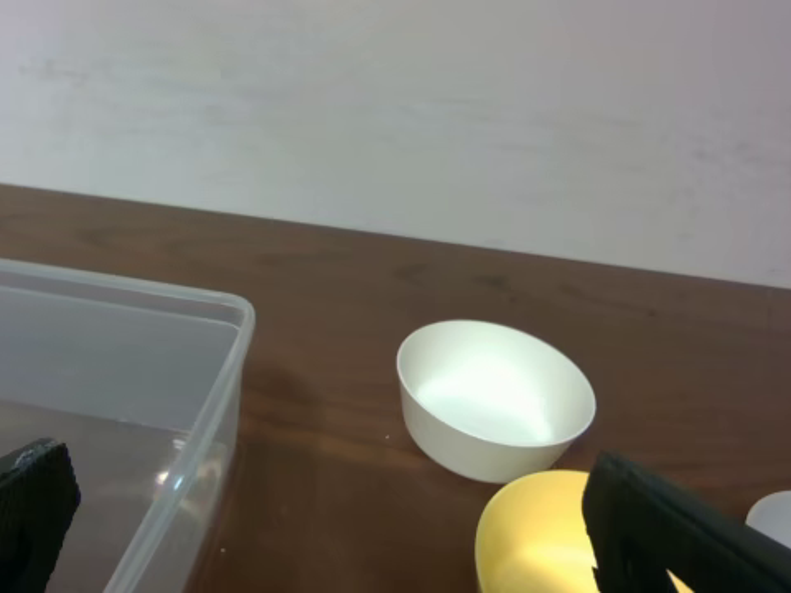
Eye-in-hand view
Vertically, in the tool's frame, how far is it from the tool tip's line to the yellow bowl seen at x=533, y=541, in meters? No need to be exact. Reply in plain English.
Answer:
You need 0.16 metres down.
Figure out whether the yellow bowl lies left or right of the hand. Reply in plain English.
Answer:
Should be right.
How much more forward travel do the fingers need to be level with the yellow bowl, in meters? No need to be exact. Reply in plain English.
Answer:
Around 0.12 metres forward.
